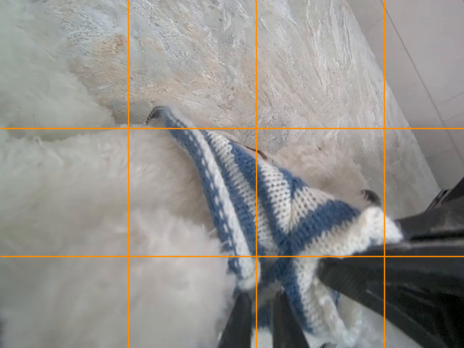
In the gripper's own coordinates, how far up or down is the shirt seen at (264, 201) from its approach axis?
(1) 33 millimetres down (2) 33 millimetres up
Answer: 2
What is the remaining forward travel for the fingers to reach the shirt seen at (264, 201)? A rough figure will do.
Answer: 15 millimetres
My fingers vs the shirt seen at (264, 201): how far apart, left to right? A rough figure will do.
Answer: 2 millimetres to the right
